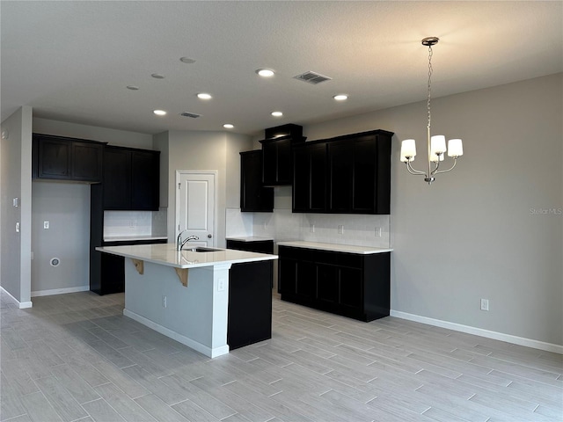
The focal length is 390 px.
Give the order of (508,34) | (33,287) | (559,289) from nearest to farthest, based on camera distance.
(508,34)
(559,289)
(33,287)

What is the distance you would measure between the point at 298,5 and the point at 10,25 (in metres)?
2.25

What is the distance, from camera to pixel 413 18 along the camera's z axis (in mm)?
2840

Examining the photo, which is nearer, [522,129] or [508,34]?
[508,34]

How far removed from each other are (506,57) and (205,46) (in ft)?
8.89

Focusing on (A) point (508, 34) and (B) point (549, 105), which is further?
(B) point (549, 105)

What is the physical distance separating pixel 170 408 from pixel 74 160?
4675mm

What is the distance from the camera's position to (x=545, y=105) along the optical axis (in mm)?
3992

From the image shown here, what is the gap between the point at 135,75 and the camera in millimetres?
4125

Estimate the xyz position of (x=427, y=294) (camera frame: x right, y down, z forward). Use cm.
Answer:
(185, 105, 490)

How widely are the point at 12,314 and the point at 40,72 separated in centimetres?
315

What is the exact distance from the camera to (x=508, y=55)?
3498 millimetres

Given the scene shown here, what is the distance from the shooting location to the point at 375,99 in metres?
4.95

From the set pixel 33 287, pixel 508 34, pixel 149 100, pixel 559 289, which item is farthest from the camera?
pixel 33 287

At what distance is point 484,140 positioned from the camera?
443 centimetres

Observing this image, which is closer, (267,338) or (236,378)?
(236,378)

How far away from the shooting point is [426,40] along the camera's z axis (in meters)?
3.17

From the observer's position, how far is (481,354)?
3.86m

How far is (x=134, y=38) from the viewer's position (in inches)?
127

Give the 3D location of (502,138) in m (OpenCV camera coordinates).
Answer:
(2.44, -0.80, 4.29)

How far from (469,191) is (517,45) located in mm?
1732

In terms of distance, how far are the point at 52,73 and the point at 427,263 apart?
15.9 feet

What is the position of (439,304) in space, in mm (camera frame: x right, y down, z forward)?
(1949, 1156, 4797)
